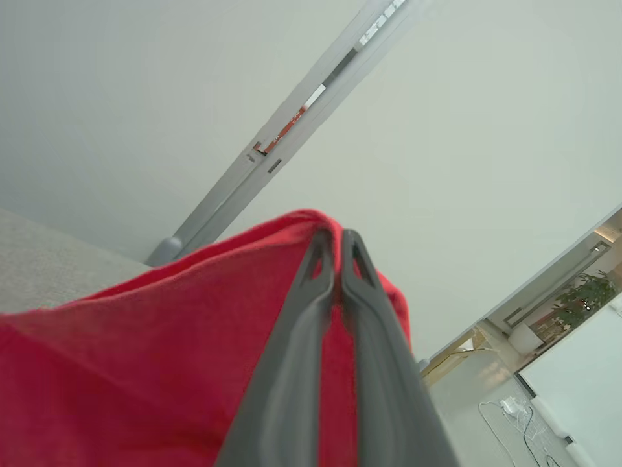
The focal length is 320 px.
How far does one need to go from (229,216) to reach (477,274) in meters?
0.758

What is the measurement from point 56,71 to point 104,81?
6.4 centimetres

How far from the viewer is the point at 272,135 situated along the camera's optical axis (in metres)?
0.585

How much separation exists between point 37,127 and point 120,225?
0.670ft

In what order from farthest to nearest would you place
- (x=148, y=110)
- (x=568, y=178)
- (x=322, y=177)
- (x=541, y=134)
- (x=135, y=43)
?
(x=568, y=178), (x=541, y=134), (x=322, y=177), (x=148, y=110), (x=135, y=43)

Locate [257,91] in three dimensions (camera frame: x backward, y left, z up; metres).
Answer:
(-0.536, 0.091, 0.244)

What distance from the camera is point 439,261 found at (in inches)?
34.78

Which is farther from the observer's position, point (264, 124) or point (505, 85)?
point (505, 85)

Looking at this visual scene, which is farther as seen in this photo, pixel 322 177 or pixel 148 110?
pixel 322 177

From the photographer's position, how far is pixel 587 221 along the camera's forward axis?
3.094 feet

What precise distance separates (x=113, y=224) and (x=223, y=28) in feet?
1.329

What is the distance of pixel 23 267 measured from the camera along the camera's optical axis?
25.3cm

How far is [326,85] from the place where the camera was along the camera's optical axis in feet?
1.831

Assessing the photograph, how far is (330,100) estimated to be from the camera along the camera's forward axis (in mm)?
574

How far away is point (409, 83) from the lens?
586 millimetres

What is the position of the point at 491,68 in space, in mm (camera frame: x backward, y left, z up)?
(-602, -362, 331)

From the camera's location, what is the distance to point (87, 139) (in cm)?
52.1

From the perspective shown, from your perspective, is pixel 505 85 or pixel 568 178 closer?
pixel 505 85

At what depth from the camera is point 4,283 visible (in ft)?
0.767

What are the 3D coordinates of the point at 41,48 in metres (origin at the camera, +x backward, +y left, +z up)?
(-0.441, 0.385, 0.263)

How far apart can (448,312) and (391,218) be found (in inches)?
18.97

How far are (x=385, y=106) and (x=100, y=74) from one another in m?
0.479

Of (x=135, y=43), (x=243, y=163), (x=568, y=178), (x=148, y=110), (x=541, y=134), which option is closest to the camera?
(x=135, y=43)
